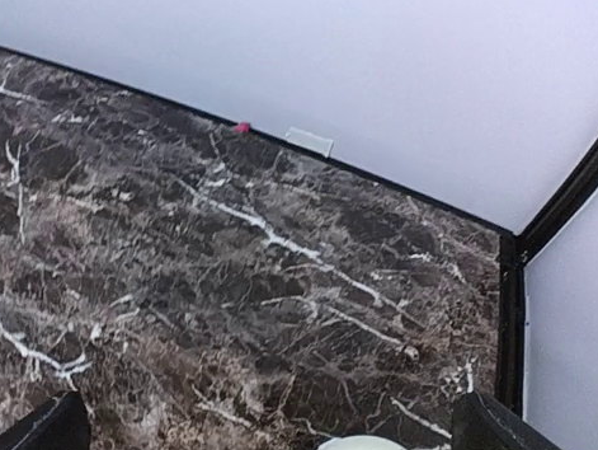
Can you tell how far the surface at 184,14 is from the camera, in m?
Close to 0.500 m.
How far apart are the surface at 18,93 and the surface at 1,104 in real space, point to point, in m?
I'd say 0.033 m.
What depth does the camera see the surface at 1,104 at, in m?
Close to 0.503 m.
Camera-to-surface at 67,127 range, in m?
Around 0.503 m.
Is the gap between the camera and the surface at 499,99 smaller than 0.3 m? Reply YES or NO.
NO
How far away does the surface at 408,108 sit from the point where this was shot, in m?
Somewhere near 0.515 m.
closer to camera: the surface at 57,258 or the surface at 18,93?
The surface at 57,258 is in front.
